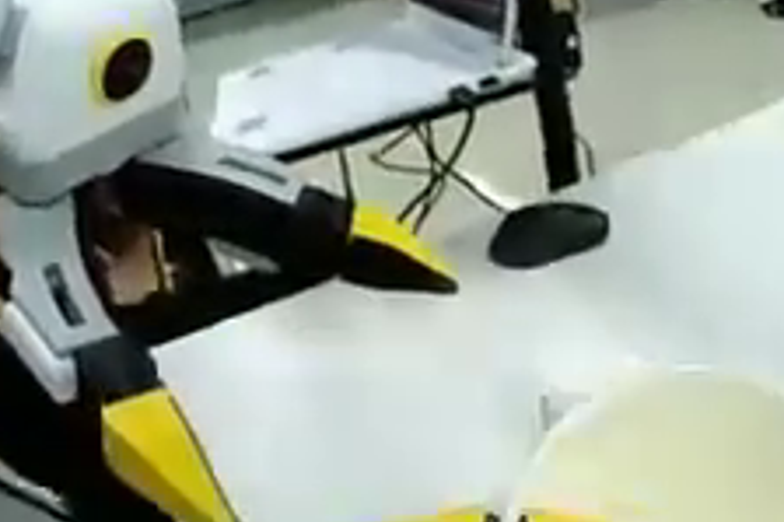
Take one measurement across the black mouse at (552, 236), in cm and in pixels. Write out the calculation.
Real span ≈ 9.5 cm
Endpoints: (495, 236), (607, 236)
Span in pixels = 607 − 495 = 112 px
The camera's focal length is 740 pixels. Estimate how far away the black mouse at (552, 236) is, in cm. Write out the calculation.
Depth = focal length × real span ÷ span in pixels = 740 × 9.5 ÷ 112 = 62.8 cm
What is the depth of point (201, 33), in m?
5.347
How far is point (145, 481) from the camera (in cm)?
17.3
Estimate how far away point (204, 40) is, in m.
5.348
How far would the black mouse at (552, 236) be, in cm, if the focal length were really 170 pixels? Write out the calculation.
Depth = focal length × real span ÷ span in pixels = 170 × 9.5 ÷ 112 = 14.4 cm
